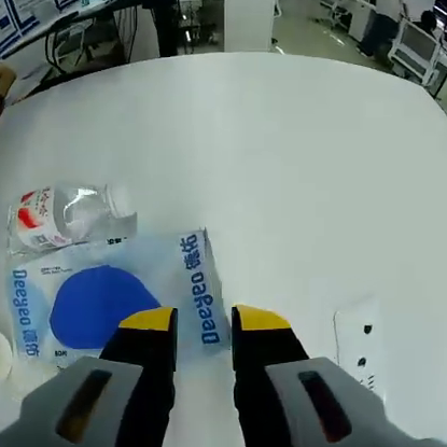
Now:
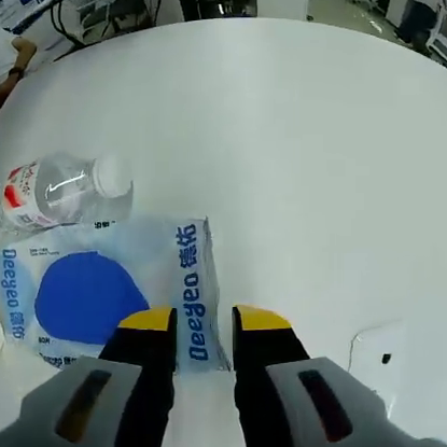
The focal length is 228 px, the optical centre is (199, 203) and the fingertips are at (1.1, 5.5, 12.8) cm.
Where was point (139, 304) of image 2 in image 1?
[152, 305]
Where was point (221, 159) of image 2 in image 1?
[210, 181]
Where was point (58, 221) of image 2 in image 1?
[72, 240]
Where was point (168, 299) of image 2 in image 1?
[178, 298]
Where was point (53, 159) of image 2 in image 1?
[61, 185]
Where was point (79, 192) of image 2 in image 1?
[90, 214]
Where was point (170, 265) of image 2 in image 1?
[177, 269]
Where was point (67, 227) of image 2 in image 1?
[80, 246]
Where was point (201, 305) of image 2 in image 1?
[208, 296]
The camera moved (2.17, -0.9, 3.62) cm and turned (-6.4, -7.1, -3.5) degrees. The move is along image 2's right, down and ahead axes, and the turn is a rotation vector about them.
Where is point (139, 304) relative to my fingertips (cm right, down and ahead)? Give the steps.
Match in image 1: (152, 305)
Lens distortion: noticeable, but triangulation still works here
With the camera's turn undone = (152, 305) rotated by (6.4, 7.1, 3.5) degrees = (177, 272)
Disparity in x = 177 - 139 = 38 px
Pixels from centre = 177 - 199 = -22 px
Depth = (focal length * move right - pixels from centre * move ahead) / disparity = (228 * 2.17 - (-22) * 3.62) / 38 = (494.76 - (-79.64)) / 38 = 574.4 / 38 = 15.1 cm
Right of the camera: about -4.4 cm
Down from the camera: about 7.4 cm
From the fingertips = (right, down, depth) - fingertips = (-4.4, 7.4, 15.1) - (1.1, 5.5, 12.8) = (-5.5, 1.9, 2.3) cm
Between the fingers? no
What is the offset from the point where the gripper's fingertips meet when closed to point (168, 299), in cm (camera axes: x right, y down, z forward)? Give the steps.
Match in image 1: (178, 298)
Lens distortion: small
With the camera's turn undone = (178, 298) rotated by (6.4, 7.1, 3.5) degrees = (202, 268)
Disparity in x = 202 - 168 = 34 px
Pixels from centre = 202 - 199 = 3 px
Depth = (focal length * move right - pixels from centre * move ahead) / disparity = (228 * 2.17 - 3 * 3.62) / 34 = (494.76 - 10.86) / 34 = 483.9 / 34 = 14.2 cm
Right of the camera: about -2.1 cm
Down from the camera: about 6.4 cm
From the fingertips = (right, down, depth) - fingertips = (-2.1, 6.4, 14.2) - (1.1, 5.5, 12.8) = (-3.2, 0.9, 1.4) cm
Between the fingers? maybe
